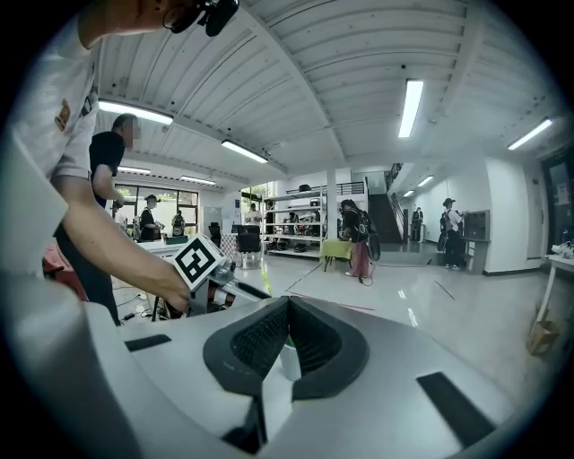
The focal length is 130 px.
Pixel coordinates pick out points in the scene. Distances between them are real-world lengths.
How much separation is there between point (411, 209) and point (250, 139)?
21.246ft

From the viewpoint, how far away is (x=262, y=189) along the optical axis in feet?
18.913

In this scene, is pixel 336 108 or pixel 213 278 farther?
pixel 336 108

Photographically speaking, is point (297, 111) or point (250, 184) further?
point (250, 184)

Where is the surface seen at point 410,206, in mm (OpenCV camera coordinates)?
(5198, -1000, 4681)

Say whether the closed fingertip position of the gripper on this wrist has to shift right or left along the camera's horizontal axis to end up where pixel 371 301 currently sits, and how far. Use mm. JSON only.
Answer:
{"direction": "right", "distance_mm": 1116}

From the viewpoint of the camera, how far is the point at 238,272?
2.848 metres

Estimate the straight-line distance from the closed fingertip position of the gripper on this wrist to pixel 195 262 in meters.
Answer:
0.164

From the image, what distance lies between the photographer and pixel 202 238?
0.201 metres

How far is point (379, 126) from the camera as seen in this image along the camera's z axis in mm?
1995

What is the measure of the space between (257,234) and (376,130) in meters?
3.386

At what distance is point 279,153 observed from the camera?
10.906 feet

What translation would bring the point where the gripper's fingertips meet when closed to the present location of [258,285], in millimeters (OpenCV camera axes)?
(-554, 944, 2168)

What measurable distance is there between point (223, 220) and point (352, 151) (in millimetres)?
5551

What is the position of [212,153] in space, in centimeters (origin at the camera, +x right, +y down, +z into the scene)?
(-200.4, -195.1, 291.9)

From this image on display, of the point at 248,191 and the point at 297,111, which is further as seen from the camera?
the point at 248,191

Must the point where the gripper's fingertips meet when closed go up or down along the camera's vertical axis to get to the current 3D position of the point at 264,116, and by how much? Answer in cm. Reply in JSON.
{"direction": "up", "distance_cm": 204.1}

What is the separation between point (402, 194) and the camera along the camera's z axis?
16.667 feet

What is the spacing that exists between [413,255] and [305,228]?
3.233 m

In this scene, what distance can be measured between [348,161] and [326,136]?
1.183 m

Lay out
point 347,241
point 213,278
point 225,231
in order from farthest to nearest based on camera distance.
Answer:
point 225,231
point 347,241
point 213,278

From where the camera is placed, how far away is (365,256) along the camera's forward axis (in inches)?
88.24

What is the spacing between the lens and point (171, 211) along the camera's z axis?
14.217 feet

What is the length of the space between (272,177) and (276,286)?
3.706 meters

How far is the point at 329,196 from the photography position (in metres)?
3.763

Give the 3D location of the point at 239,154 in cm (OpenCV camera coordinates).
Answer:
(-133.9, -196.4, 314.5)

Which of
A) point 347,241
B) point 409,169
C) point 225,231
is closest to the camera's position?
point 347,241
